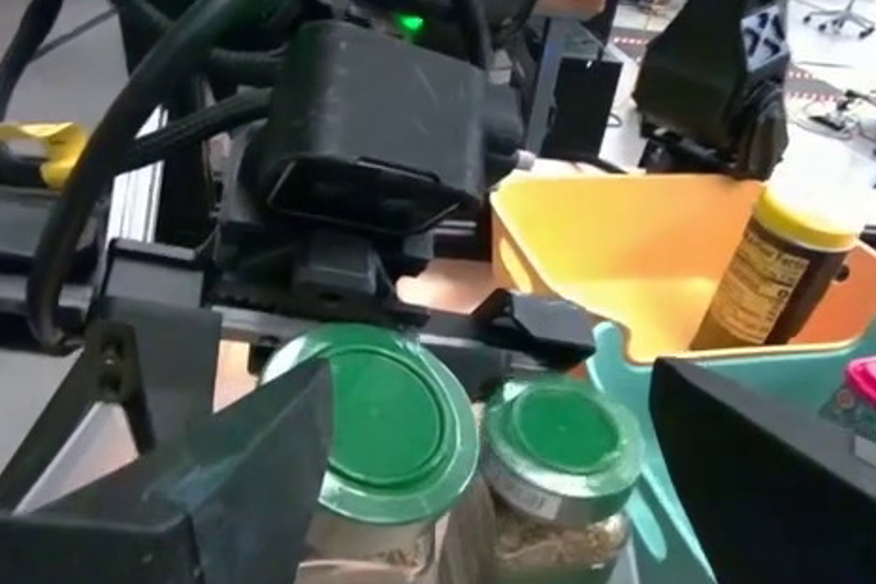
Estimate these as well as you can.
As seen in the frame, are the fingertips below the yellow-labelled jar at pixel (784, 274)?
yes
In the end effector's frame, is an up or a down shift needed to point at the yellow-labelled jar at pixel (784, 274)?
down
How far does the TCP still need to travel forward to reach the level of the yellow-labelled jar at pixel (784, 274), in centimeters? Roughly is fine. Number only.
20
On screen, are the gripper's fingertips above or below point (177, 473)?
above
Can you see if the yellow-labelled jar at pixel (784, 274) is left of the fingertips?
no
